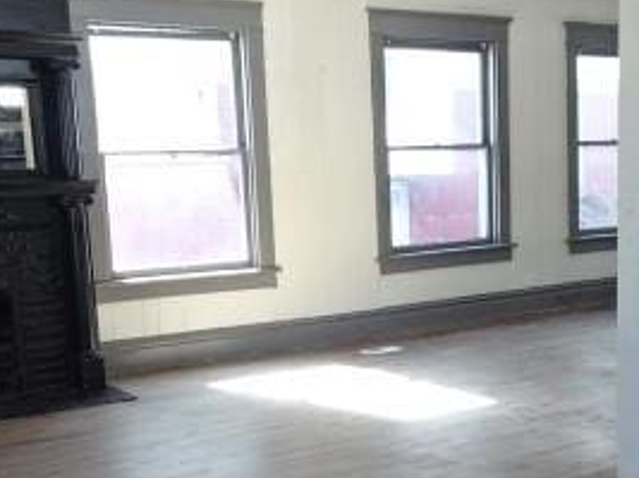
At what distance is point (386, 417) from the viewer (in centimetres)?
505

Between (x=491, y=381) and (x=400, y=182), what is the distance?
2.13m

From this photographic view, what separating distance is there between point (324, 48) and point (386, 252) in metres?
1.49

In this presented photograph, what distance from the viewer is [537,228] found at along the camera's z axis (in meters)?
7.90

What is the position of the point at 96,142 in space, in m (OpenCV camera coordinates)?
(-1.30, -0.57, 6.26)

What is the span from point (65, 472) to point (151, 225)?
2267 millimetres

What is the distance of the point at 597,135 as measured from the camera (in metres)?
8.22

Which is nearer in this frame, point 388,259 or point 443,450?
point 443,450

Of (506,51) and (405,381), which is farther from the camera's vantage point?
(506,51)

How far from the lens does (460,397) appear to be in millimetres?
5338

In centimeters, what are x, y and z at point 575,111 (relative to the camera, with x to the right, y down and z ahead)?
(210, -106, 796)

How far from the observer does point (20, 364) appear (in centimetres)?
575

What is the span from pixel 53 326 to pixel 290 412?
150 cm

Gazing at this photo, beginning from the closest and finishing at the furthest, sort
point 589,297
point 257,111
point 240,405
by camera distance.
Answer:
point 240,405
point 257,111
point 589,297

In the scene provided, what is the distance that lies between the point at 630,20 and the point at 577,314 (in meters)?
4.60

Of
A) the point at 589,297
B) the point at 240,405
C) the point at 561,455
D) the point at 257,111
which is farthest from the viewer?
the point at 589,297

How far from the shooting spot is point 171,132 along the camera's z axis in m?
6.52

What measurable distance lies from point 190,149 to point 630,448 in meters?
3.77

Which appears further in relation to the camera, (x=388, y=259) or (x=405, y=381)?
(x=388, y=259)

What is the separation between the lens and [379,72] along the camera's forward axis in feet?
23.3

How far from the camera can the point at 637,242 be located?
3.56m

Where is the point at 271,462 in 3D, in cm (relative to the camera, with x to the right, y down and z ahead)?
(-21, 99, 443)

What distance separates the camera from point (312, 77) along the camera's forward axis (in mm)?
6880
